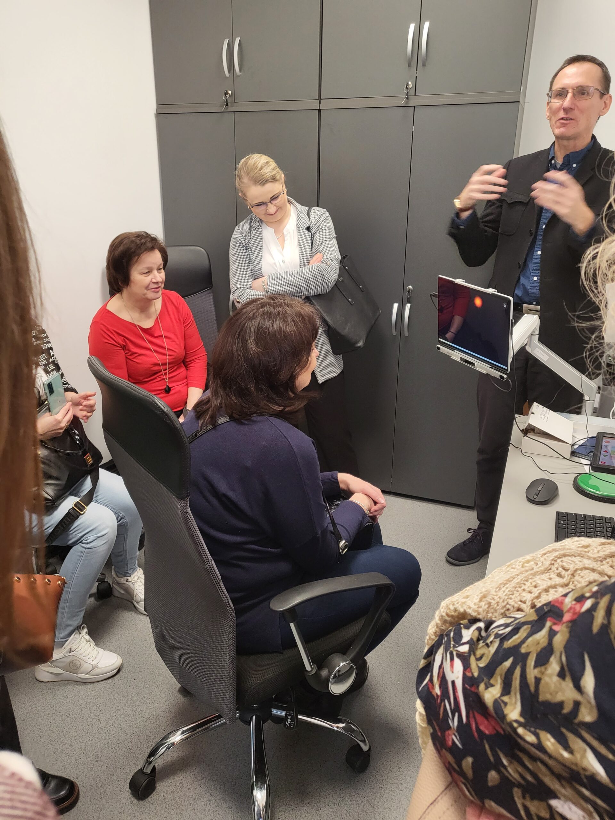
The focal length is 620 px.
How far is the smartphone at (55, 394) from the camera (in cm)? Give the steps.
Edge pixels: (50, 376), (58, 412)
Physical size across the line of sight ~ 11.0 cm
Size in pixels = sqrt((58 - 50)**2 + (412 - 376)**2) = 37 px
Depth = focal length * physical size / size in pixels = 620 * 11.0 / 37 = 184.3 cm
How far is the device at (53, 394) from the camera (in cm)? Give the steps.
Edge pixels: (51, 375), (59, 412)
Physical size across the line of sight ~ 11.0 cm
Size in pixels = sqrt((59 - 51)**2 + (412 - 375)**2) = 38 px
Depth = focal length * physical size / size in pixels = 620 * 11.0 / 38 = 179.5 cm
